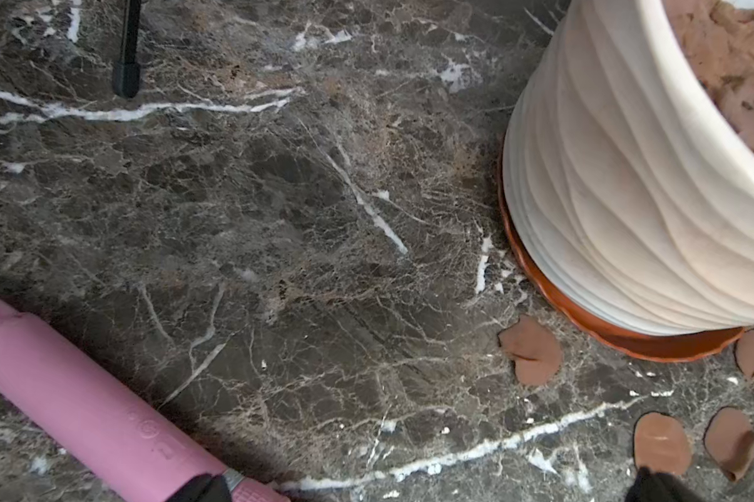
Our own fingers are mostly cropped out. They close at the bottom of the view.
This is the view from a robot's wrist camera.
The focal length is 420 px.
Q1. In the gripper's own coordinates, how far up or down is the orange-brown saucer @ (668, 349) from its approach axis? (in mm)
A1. down by 90 millimetres

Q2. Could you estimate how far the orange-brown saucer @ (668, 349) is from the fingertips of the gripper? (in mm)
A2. ~240 millimetres

